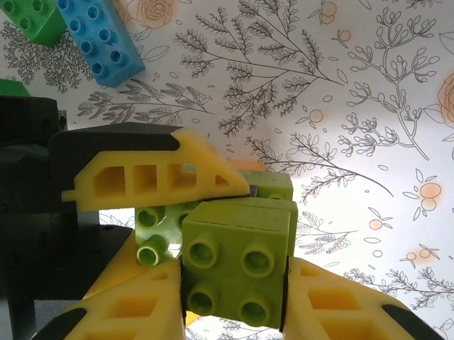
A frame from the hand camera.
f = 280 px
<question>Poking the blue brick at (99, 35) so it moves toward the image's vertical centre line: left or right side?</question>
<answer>Left</answer>
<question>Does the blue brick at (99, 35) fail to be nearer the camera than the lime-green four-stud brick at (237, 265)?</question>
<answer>Yes</answer>
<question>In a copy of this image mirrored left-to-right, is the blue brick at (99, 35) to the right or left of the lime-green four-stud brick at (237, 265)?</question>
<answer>Right</answer>
